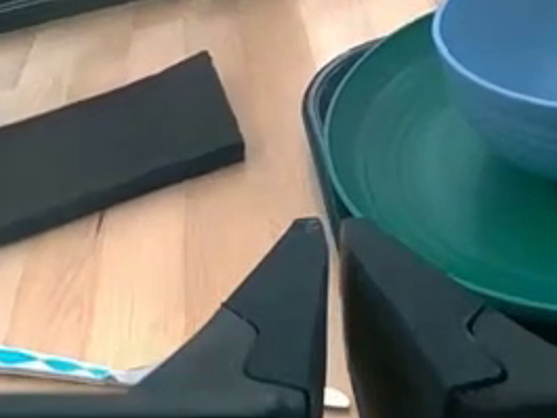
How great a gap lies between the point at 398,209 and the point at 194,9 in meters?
0.316

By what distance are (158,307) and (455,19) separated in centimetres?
20.5

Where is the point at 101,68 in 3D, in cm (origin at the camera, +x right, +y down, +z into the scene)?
(-13.8, -11.1, 52.5)

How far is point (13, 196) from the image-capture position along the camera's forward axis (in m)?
0.414

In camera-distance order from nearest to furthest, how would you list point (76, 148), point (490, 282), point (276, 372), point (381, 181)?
point (276, 372), point (490, 282), point (381, 181), point (76, 148)

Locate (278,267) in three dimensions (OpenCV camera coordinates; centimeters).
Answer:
(0.0, 0.7, 8.9)

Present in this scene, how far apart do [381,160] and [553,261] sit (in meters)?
0.101

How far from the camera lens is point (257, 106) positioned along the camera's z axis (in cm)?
44.7

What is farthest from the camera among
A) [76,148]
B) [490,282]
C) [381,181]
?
[76,148]

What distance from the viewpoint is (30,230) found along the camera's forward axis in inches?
15.63

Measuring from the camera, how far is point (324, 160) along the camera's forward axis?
0.340m

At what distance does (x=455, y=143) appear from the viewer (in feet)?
1.201

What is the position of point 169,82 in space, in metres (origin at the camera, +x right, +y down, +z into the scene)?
(-0.077, -0.089, 0.472)

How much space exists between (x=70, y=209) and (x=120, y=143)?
5.6 centimetres

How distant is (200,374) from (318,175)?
0.302m

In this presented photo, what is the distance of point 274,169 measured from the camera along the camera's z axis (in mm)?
398

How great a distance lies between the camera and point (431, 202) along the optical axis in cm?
33.9

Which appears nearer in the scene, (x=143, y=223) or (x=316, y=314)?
(x=316, y=314)

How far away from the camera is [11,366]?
0.324 metres

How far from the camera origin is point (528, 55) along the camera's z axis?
35.9 centimetres

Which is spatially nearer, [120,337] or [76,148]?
[120,337]

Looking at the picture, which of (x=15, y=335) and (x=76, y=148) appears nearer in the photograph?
(x=15, y=335)

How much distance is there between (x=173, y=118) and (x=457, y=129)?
0.179m
